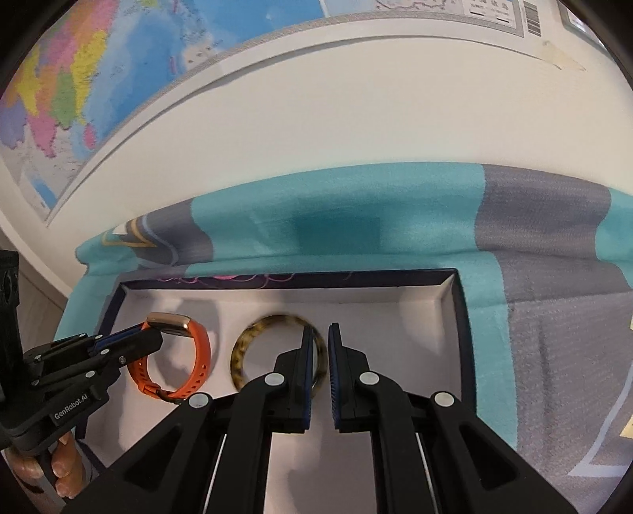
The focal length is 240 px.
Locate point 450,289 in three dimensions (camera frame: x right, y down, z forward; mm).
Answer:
(71, 9, 117)

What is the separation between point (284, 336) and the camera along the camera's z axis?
0.485 feet

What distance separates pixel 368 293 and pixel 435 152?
11.6cm

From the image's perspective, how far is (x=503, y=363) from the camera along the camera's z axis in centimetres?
10.1

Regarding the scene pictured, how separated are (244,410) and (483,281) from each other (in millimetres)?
148

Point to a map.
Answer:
[79, 79]

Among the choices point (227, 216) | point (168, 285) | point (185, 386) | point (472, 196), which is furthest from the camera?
point (227, 216)

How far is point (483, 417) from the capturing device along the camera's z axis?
89 mm

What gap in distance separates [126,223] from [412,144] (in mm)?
348

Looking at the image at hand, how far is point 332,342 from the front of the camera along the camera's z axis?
4.06 inches

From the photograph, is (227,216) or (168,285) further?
(227,216)

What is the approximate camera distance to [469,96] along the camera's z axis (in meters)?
0.11

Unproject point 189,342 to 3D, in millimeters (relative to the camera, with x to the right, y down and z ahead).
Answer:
(-99, 54, 163)

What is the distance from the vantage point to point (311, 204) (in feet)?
0.59

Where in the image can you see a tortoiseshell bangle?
(253, 336)

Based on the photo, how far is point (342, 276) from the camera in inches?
5.19

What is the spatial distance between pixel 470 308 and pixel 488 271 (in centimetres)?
3.0

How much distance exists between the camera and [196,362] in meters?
0.13

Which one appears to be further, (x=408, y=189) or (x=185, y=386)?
(x=408, y=189)
